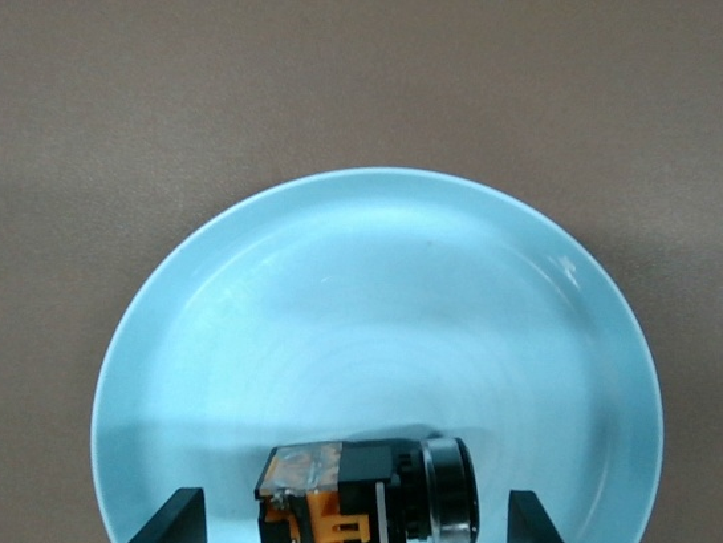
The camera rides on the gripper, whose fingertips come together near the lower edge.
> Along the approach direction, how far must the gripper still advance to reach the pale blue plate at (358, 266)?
1.4 centimetres
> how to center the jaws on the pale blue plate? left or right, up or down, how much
0.0 centimetres to the right, then 8.1 centimetres up
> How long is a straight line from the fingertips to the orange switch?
1.4 centimetres
